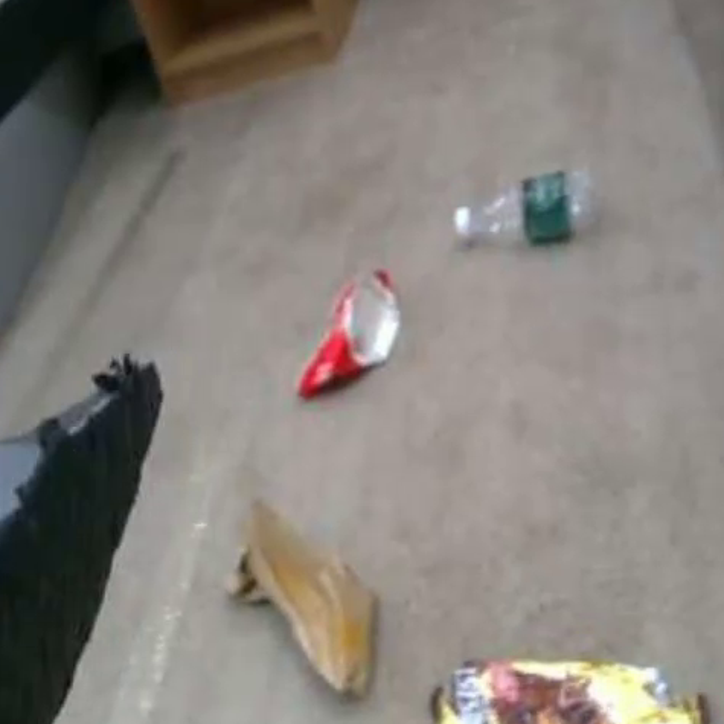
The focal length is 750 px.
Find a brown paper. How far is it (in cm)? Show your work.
Position in the image: (313, 586)
Edges: (246, 541), (372, 656)
Size in the image = √((372 - 246)² + (656 - 541)²) = 171 px
Physical size ≈ 14.8 cm
Depth = focal length × physical size / size in the image = 750 × 14.8 / 171 = 64.9 cm
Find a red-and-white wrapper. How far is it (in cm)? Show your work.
Position in the image: (358, 339)
Edges: (329, 327), (387, 354)
Size in the image = √((387 - 329)² + (354 - 327)²) = 64 px
Physical size ≈ 7.3 cm
Depth = focal length × physical size / size in the image = 750 × 7.3 / 64 = 85.5 cm
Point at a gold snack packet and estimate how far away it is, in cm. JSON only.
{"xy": [517, 720], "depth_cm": 55.5}
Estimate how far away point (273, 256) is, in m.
1.11
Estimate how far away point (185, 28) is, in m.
1.69
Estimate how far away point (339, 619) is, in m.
0.61
